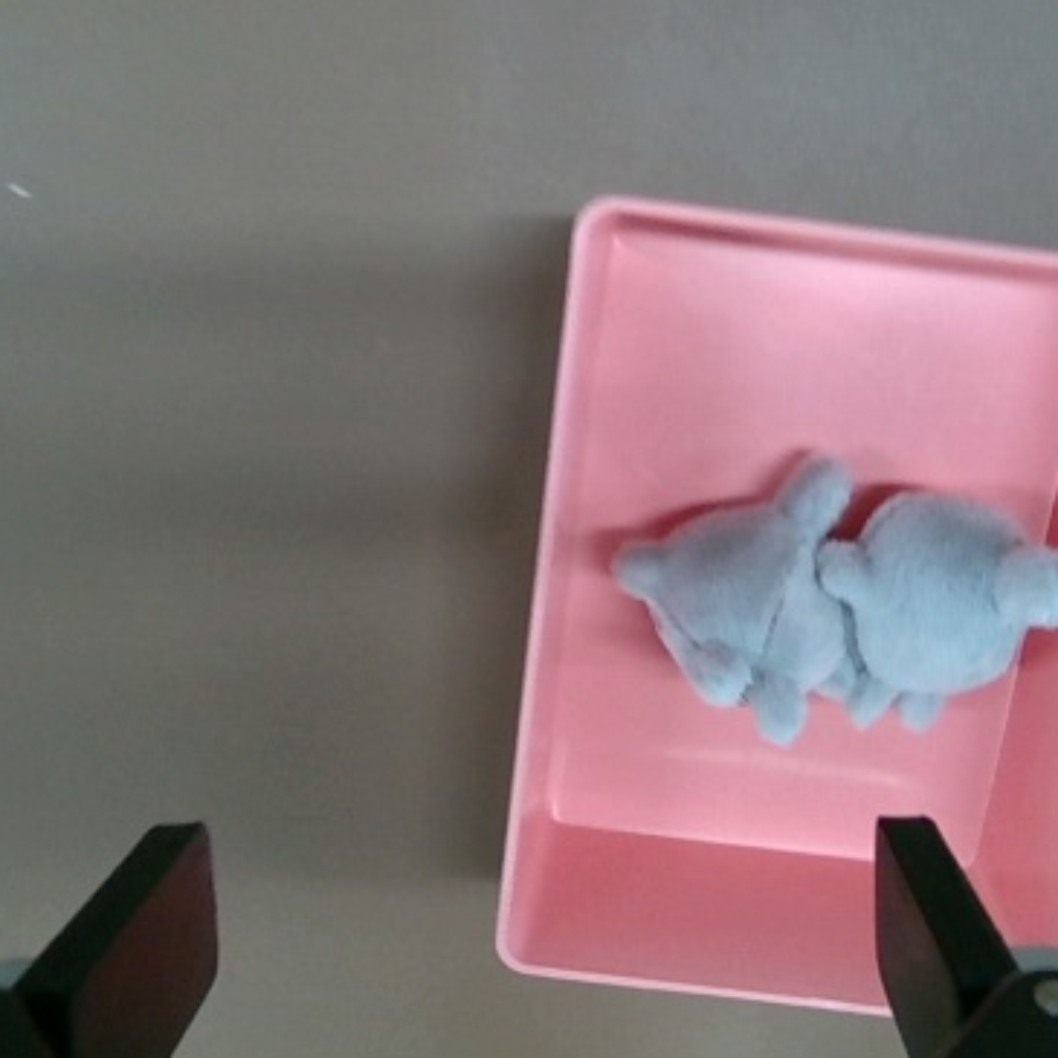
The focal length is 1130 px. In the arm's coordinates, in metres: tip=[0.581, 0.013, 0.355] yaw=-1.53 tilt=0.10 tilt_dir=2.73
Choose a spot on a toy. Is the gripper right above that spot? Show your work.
Toy: at (943, 586)
Going straight down, the gripper lands at: (620, 402)
Offset right in the picture ≈ 0.133 m
Offset up in the picture ≈ -0.063 m
Picture right, in the arm's axes = (cos(yaw), sin(yaw)) = (cos(-1.53), sin(-1.53)) = (0.041, -0.999)
Picture up, in the arm's axes = (-sin(yaw), cos(yaw)) = (0.999, 0.041)
Move = offset right × picture right + offset up × picture up = 0.133 × (0.041, -0.999) + (-0.063) × (0.999, 0.041) = (-0.057, -0.135) m
Goal = tip + move = (0.581, 0.013) + (-0.057, -0.135) = (0.524, -0.122) m
Distance to move = √((-0.057)² + (-0.135)²) = 0.147 m
Lined up (within 0.02 m)? 0.147 ≥ 0.02, so no
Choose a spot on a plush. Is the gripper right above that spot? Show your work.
Plush: at (749, 627)
Going straight down, the gripper lands at: (620, 402)
Offset right in the picture ≈ 0.054 m
Offset up in the picture ≈ -0.079 m
Picture right, in the arm's axes = (cos(yaw), sin(yaw)) = (cos(-1.53), sin(-1.53)) = (0.041, -0.999)
Picture up, in the arm's axes = (-sin(yaw), cos(yaw)) = (0.999, 0.041)
Move = offset right × picture right + offset up × picture up = 0.054 × (0.041, -0.999) + (-0.079) × (0.999, 0.041) = (-0.077, -0.057) m
Goal = tip + move = (0.581, 0.013) + (-0.077, -0.057) = (0.504, -0.044) m
Distance to move = √((-0.077)² + (-0.057)²) = 0.096 m
Lined up (within 0.02 m)? 0.096 ≥ 0.02, so no
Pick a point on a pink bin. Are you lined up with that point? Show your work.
Pink bin: at (685, 853)
Going straight down, the gripper lands at: (620, 402)
Offset right in the picture ≈ 0.031 m
Offset up in the picture ≈ -0.222 m
Picture right, in the arm's axes = (cos(yaw), sin(yaw)) = (cos(-1.53), sin(-1.53)) = (0.041, -0.999)
Picture up, in the arm's axes = (-sin(yaw), cos(yaw)) = (0.999, 0.041)
Move = offset right × picture right + offset up × picture up = 0.031 × (0.041, -0.999) + (-0.222) × (0.999, 0.041) = (-0.221, -0.040) m
Goal = tip + move = (0.581, 0.013) + (-0.221, -0.040) = (0.360, -0.027) m
Distance to move = √((-0.221)² + (-0.040)²) = 0.225 m
Lined up (within 0.02 m)? 0.225 ≥ 0.02, so no
